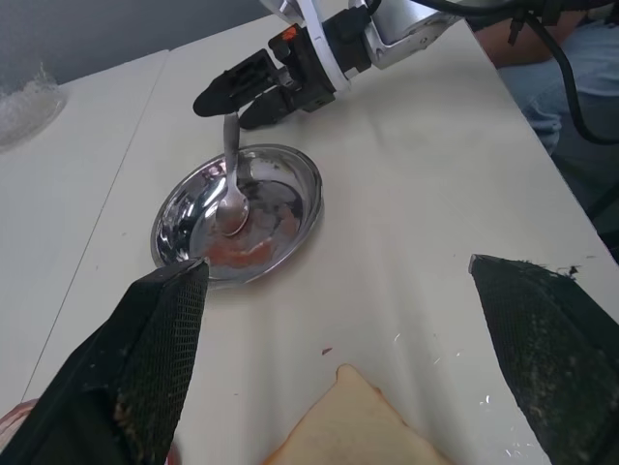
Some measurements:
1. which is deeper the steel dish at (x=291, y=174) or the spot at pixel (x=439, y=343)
The steel dish at (x=291, y=174).
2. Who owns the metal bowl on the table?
I can't tell who owns it from the photo.
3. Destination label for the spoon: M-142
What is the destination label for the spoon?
M-142
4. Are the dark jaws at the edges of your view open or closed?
They're open.
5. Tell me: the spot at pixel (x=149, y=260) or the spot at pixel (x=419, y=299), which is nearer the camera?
The spot at pixel (x=419, y=299).
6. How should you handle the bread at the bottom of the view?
Grip it gently so it doesn't get squashed or torn.
